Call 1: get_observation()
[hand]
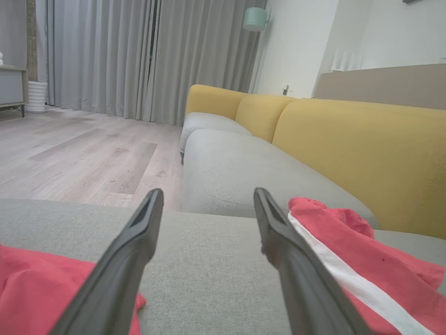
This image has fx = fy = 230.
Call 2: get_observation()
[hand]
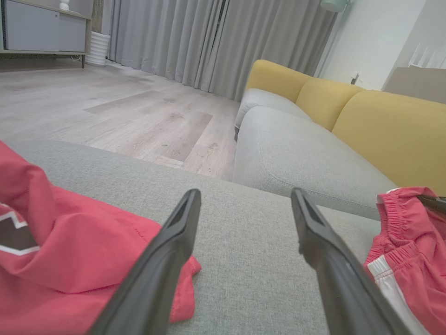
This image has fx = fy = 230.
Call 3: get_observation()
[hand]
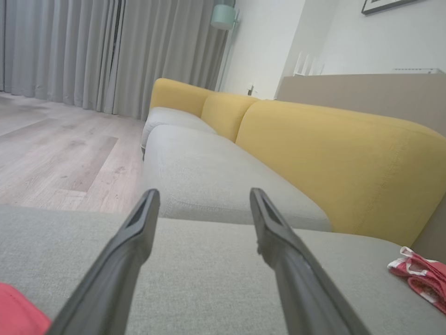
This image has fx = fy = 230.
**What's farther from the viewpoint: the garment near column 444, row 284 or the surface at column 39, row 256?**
The garment near column 444, row 284.

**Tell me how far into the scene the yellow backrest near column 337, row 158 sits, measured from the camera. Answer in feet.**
3 ft.

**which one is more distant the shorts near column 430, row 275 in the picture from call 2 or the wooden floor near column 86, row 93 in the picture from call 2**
The wooden floor.

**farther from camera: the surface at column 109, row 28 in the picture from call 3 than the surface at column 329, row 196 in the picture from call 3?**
Yes.

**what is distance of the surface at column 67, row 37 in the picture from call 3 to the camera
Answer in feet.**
9 ft.

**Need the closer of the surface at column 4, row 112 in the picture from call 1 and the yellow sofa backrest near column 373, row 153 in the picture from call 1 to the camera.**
The yellow sofa backrest near column 373, row 153 in the picture from call 1.

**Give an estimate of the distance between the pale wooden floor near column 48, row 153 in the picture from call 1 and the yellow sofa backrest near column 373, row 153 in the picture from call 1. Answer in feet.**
6 ft.

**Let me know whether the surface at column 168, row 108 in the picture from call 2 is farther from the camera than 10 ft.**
No.

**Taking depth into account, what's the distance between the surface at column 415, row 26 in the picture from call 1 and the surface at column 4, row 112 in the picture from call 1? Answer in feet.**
12 ft.

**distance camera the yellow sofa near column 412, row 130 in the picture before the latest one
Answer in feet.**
3 ft.

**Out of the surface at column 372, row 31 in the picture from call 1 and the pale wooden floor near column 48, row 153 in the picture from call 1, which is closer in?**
The pale wooden floor near column 48, row 153 in the picture from call 1.

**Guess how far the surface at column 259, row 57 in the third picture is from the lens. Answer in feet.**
8 ft.

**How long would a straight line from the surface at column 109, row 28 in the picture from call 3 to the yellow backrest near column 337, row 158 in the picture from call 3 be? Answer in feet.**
11 ft.

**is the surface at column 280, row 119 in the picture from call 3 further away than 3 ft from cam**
Yes.

